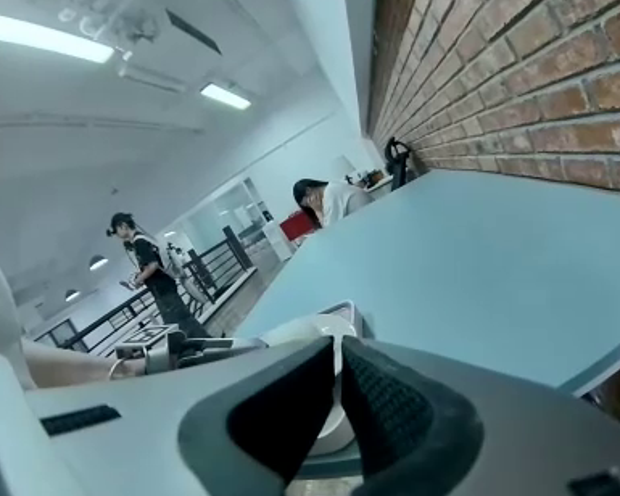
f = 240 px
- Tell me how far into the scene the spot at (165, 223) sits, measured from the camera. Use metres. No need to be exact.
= 5.3
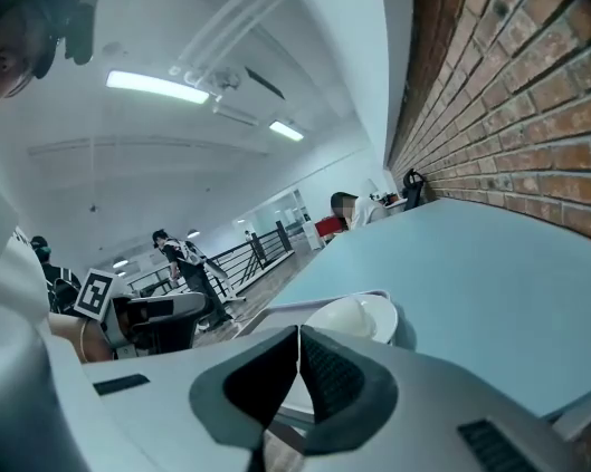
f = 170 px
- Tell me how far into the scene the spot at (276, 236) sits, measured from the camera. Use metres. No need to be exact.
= 5.3
